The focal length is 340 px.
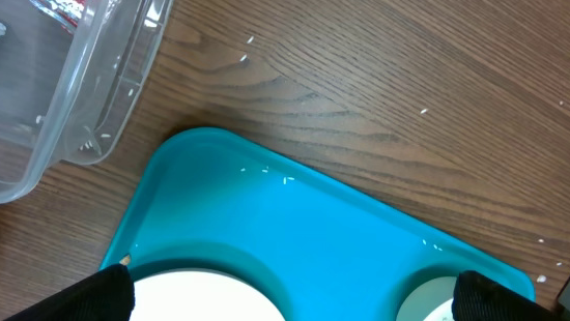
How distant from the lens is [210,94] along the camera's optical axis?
267mm

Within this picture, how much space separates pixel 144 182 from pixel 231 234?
8.4cm

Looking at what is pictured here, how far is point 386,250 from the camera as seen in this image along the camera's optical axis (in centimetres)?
31.8

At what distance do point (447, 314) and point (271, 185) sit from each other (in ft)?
0.63

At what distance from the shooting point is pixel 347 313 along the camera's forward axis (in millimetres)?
327

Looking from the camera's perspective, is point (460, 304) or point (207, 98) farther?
point (207, 98)

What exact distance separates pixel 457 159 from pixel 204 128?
0.756ft

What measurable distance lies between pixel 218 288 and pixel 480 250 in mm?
262

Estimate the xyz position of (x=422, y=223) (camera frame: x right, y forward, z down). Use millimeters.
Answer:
(129, 312, 59)

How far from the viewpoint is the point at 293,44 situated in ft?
0.88

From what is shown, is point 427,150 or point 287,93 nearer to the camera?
point 287,93

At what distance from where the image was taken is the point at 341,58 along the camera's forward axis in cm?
27.5

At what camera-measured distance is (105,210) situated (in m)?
0.28

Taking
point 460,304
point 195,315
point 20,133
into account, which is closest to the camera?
point 460,304

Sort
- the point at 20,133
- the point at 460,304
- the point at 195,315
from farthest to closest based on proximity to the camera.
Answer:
the point at 195,315, the point at 20,133, the point at 460,304

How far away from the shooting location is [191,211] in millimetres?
282

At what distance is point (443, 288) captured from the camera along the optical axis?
306 mm

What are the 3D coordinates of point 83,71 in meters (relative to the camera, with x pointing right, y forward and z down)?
(-0.093, 0.157, -0.041)

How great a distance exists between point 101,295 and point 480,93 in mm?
325

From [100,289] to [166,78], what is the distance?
0.21m

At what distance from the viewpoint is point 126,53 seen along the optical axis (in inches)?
9.68

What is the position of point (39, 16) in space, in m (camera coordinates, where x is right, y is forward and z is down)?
(-0.168, 0.235, -0.099)

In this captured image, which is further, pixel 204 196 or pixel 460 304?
pixel 204 196
